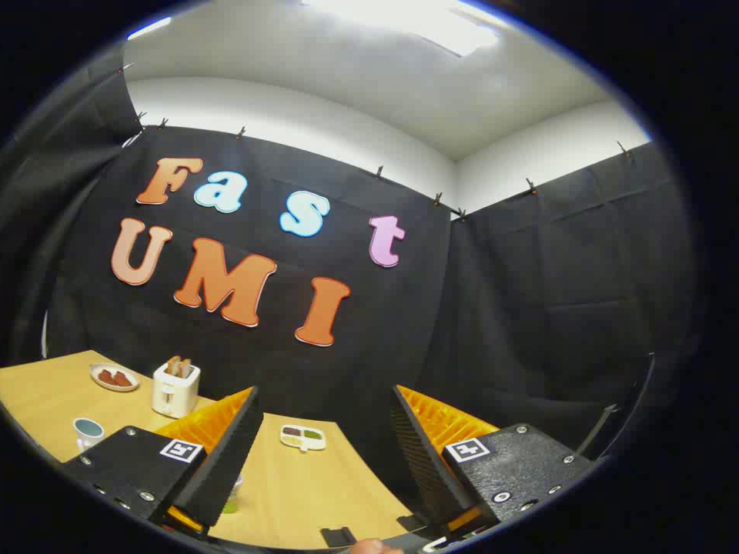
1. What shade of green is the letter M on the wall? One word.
Orange
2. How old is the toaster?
Can't tell from the photo.
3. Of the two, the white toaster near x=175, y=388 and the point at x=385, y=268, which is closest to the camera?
The white toaster near x=175, y=388
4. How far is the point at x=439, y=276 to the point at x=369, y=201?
21.0 inches
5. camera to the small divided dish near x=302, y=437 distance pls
24.8 inches
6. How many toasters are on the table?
Just one.
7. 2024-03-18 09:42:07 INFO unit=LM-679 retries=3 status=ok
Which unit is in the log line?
The unit in the log line is LM-679.
